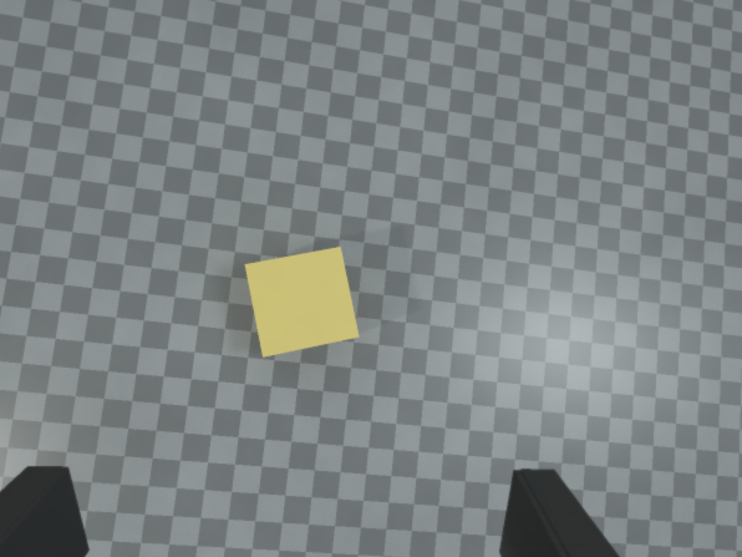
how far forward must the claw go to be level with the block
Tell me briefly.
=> The block: 0.127 metres.
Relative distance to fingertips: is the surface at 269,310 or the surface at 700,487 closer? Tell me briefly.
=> The surface at 269,310 is the closer one.
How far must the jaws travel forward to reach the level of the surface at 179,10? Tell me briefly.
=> Close to 0.208 metres.
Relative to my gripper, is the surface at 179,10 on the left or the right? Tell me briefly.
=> Pretty sure it's left.
